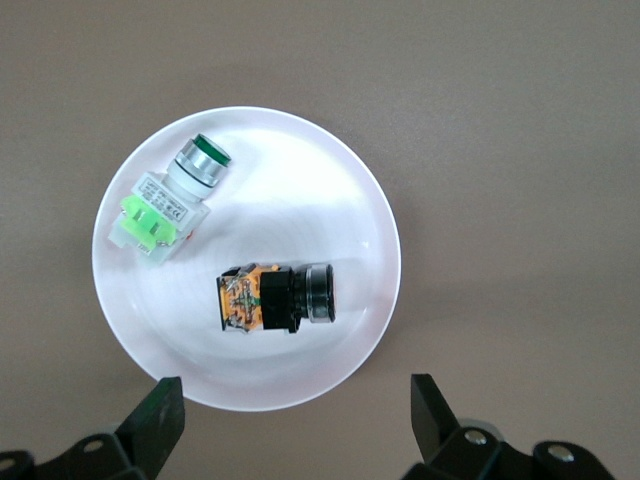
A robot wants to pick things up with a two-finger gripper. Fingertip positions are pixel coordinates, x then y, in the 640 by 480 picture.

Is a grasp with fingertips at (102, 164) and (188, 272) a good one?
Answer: Yes

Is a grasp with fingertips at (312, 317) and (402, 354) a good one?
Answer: No

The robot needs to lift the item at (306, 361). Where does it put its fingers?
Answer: [[130, 142], [218, 232]]

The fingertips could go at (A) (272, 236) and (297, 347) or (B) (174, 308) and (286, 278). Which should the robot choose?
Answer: A

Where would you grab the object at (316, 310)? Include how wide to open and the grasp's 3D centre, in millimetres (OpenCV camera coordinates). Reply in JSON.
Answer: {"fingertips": [[277, 245], [284, 338]], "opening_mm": 60, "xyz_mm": [-26, 32, 244]}

